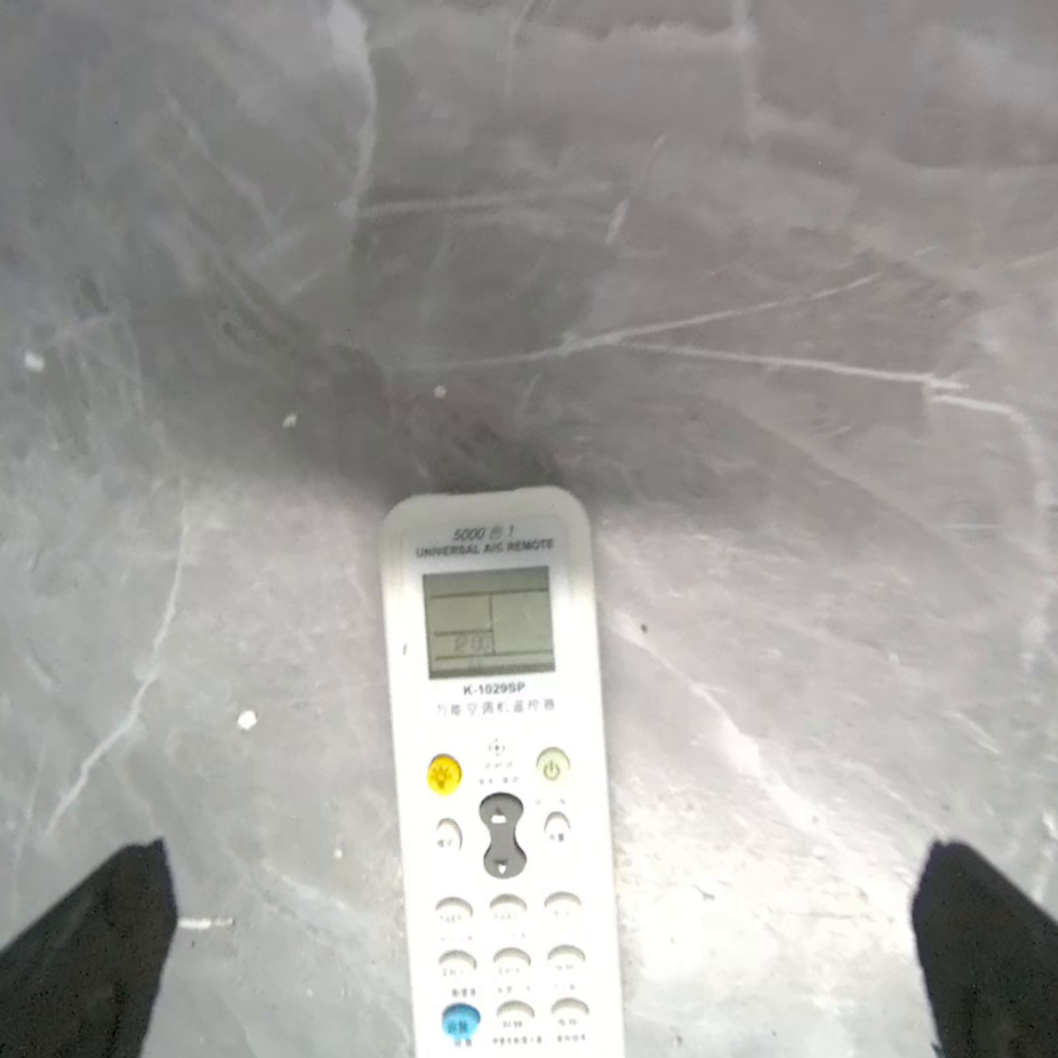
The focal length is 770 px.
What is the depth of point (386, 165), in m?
0.20
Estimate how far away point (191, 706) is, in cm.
20.2
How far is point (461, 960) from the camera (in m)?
0.18
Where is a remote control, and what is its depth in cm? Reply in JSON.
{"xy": [499, 791], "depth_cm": 18.5}
